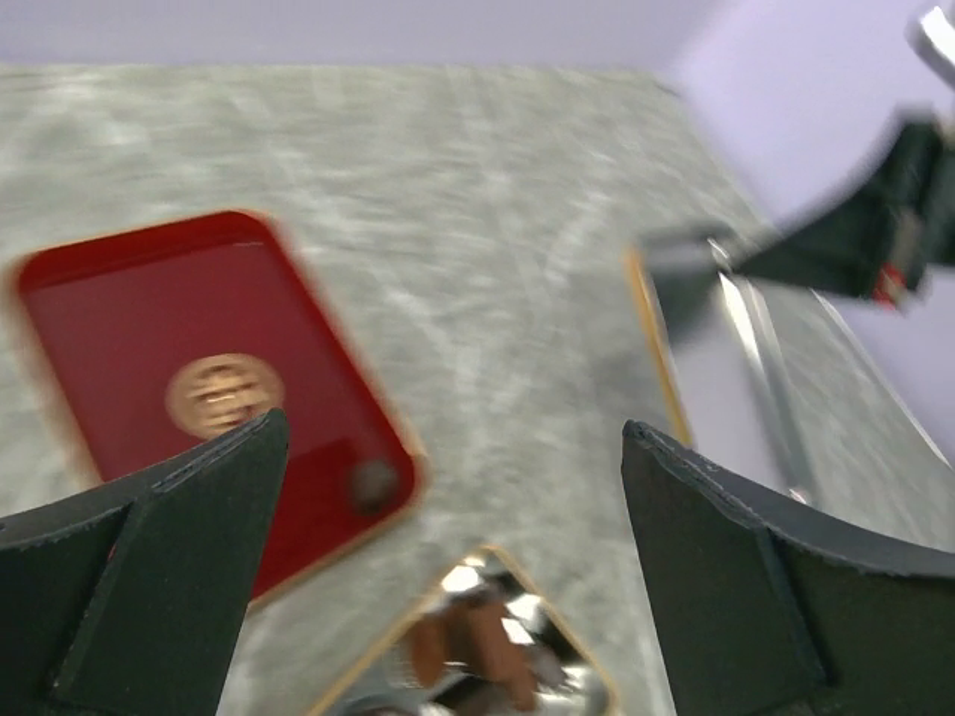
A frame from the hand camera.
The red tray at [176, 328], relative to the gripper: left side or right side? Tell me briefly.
Confirmed: left.
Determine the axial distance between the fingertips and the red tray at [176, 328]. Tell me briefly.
Close to 16.4 cm.
